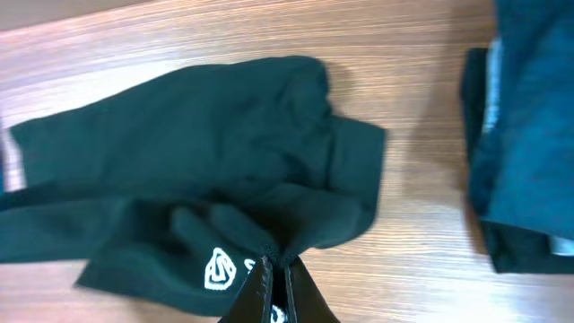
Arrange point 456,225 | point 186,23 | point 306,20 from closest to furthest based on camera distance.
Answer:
point 456,225, point 306,20, point 186,23

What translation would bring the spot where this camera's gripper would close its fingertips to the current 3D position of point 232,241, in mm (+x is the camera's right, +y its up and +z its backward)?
(-65, -69, -278)

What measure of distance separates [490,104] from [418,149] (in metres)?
0.089

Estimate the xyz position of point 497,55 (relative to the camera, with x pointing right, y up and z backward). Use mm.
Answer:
(227, 112, -306)

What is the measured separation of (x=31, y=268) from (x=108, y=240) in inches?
7.67

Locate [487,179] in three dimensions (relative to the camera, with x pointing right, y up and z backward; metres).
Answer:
(0.195, -0.018, -0.276)

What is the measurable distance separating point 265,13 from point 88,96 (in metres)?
0.313

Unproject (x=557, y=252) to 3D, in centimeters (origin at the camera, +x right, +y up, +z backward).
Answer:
(28.7, -9.6, -30.2)

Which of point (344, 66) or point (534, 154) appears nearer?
point (534, 154)

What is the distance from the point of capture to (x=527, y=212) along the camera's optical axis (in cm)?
25.5

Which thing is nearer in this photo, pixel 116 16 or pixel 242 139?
pixel 242 139

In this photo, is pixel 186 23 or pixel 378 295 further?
pixel 186 23

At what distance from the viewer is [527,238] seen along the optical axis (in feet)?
1.012

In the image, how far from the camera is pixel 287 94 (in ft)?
1.237

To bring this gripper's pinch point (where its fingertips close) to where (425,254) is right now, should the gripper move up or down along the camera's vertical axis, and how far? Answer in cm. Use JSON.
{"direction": "down", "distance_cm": 8.2}

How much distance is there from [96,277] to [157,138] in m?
0.244

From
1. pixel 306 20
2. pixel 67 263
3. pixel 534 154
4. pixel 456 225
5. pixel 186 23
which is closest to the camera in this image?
pixel 534 154

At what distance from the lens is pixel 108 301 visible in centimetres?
45.0

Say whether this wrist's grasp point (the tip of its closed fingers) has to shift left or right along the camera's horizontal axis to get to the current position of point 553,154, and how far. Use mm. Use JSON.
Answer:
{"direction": "right", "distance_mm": 230}

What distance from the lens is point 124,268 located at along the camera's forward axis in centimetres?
42.0

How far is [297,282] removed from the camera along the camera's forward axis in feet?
0.232

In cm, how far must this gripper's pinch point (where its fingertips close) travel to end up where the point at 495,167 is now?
26.6

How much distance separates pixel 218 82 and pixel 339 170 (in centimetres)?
20.3

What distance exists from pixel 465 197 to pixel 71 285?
598 millimetres

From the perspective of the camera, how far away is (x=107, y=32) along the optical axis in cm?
46.0

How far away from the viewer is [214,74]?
0.404m

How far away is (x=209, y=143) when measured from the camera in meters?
0.396
